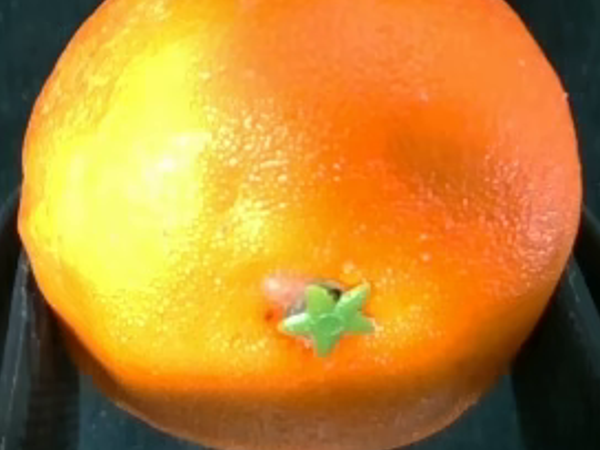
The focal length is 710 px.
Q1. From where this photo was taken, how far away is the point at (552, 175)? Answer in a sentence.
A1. That's 8.6 cm.

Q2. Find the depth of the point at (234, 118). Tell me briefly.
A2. 7.1 cm.

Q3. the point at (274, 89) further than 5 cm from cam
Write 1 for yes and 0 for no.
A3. 1

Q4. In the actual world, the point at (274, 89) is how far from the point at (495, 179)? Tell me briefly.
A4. About 2.7 cm.

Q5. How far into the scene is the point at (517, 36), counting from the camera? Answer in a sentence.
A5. It's about 8.7 cm away.

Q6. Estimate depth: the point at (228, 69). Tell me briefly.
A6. About 7.2 cm from the camera.

